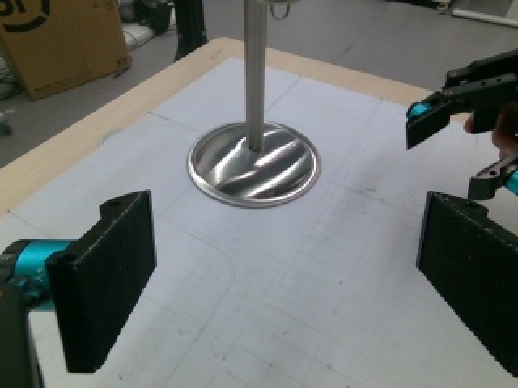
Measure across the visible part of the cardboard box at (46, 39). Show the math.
Actual span ~ 51.7 cm
Edges: (1, 51), (118, 20)
Apparent span = sqrt((118 - 1)**2 + (51 - 20)**2) = 121 px
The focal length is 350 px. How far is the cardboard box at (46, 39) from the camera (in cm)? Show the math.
Distance = focal length * actual span / apparent span = 350 * 51.7 / 121 = 149.5 cm
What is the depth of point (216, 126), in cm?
42.8
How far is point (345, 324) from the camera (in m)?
0.266
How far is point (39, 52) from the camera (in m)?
1.522
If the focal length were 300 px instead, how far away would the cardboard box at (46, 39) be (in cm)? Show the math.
Distance = focal length * actual span / apparent span = 300 * 51.7 / 121 = 128.2 cm
